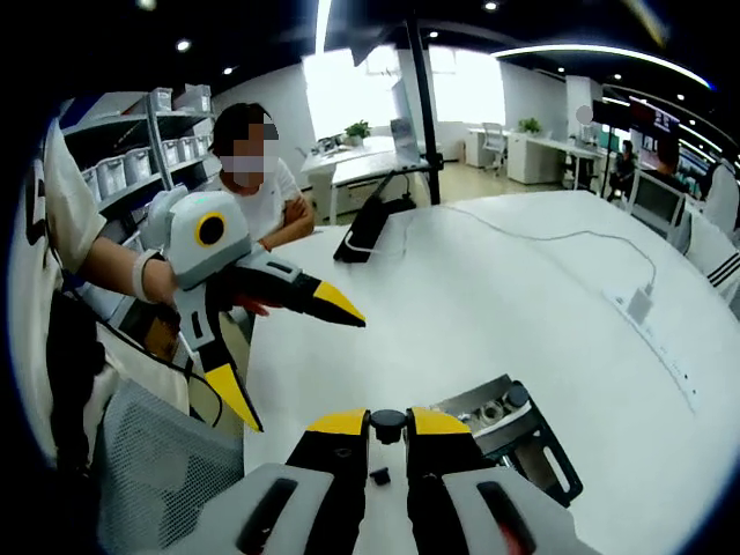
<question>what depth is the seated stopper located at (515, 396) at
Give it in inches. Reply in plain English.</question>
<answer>Close to 6.4 inches.</answer>
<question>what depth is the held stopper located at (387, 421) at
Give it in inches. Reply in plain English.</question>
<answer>Close to 4.2 inches.</answer>
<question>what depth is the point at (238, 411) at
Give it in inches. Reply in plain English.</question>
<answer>Close to 4.7 inches.</answer>
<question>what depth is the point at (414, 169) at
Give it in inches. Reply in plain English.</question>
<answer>Close to 24.1 inches.</answer>
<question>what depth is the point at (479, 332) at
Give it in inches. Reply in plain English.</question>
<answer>Close to 11.6 inches.</answer>
